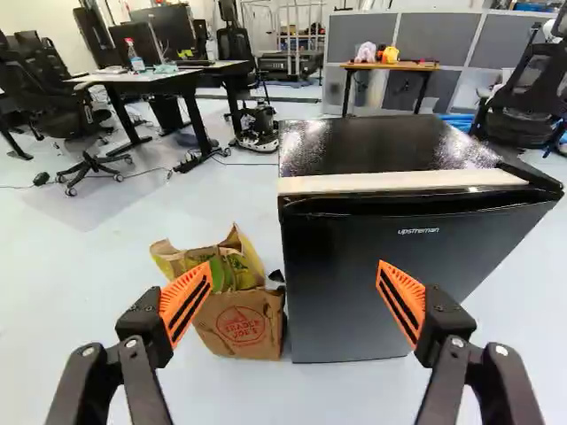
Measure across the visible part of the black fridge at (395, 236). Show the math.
True span ≈ 43.6 cm
Endpoints: (282, 242), (528, 231)
Span in the image = √((528 - 282)² + (242 - 231)²) = 246 px
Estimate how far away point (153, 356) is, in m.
0.11
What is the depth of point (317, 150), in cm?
44.0
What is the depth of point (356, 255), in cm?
38.6
